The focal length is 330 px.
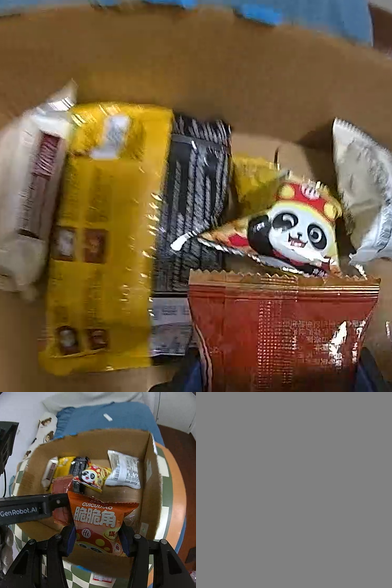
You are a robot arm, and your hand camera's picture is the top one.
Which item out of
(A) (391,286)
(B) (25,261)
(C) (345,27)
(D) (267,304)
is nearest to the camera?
(D) (267,304)

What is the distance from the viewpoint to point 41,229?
0.16m

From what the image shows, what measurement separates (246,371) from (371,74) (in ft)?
0.51

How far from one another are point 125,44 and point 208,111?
72mm

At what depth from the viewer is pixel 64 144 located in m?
0.17

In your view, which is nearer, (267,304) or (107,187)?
(267,304)

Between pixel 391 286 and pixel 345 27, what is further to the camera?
pixel 345 27

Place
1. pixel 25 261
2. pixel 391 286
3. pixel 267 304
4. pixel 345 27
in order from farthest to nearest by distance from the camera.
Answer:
pixel 345 27 → pixel 391 286 → pixel 25 261 → pixel 267 304

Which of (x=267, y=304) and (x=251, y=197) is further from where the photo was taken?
(x=251, y=197)

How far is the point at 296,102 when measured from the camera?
18.6 centimetres

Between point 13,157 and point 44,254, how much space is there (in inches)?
2.27

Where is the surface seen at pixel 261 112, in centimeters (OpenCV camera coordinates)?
(3.9, -5.4, 20.0)

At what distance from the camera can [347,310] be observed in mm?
90

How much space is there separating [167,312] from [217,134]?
0.344 ft

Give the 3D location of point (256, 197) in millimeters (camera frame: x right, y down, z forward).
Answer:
(33, 1, 179)

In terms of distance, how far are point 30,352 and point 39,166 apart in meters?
0.11

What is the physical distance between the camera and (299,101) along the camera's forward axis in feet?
0.61

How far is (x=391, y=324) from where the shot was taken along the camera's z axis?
198 millimetres

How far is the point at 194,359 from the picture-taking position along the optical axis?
0.10 m

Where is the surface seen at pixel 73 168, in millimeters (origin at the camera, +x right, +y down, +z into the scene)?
(-67, -17, 169)

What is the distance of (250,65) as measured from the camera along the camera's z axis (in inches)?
6.36

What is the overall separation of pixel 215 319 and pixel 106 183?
9.9 centimetres

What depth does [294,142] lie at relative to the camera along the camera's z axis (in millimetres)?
229
